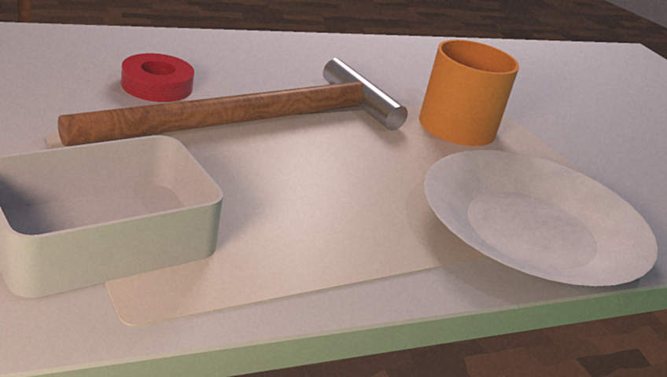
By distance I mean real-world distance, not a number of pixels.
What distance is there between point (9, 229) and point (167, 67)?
0.334 metres

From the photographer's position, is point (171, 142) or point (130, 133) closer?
point (171, 142)

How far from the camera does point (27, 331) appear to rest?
0.451m

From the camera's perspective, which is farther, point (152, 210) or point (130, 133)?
point (130, 133)

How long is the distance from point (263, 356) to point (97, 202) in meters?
0.175

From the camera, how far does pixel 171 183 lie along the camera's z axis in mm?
591

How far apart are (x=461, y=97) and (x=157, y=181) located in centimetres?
30.2

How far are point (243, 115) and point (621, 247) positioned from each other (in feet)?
1.114

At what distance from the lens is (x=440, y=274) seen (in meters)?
0.574

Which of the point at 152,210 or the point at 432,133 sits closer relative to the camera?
the point at 152,210

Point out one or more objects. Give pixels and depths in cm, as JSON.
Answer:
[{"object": "mug", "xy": [468, 92], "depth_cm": 73.1}, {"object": "plate", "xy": [540, 217], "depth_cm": 66.0}, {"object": "hammer", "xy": [236, 109], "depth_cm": 69.1}]

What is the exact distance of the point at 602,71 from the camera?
1026mm

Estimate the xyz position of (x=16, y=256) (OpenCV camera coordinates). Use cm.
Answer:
(-18.6, 4.0, 45.7)

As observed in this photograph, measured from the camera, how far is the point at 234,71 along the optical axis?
808mm

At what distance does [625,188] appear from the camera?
0.750m

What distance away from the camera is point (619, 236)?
644mm

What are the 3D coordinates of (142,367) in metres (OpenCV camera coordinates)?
(-0.111, 0.105, 0.455)

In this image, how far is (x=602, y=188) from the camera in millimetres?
689
